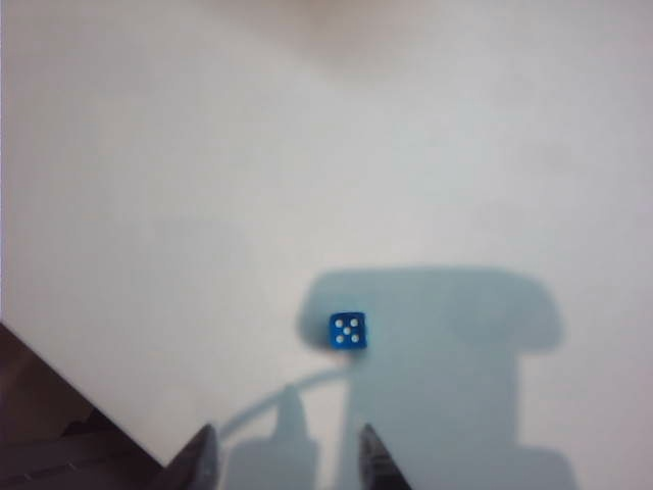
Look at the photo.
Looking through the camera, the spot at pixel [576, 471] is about 140 millimeters away.
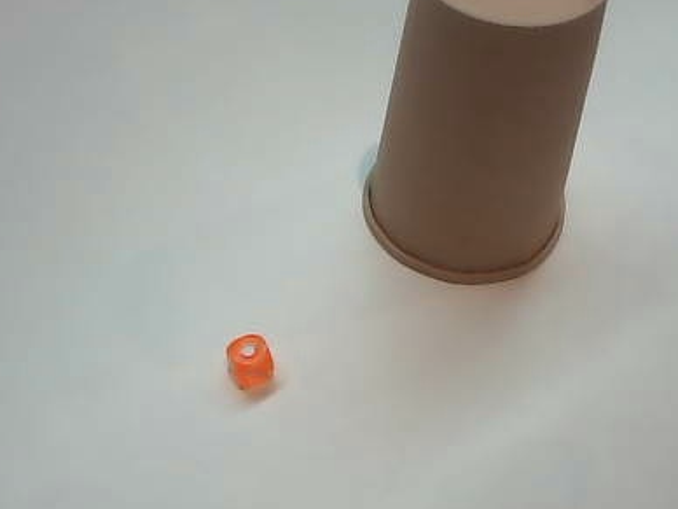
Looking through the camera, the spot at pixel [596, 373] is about 247 millimeters away.
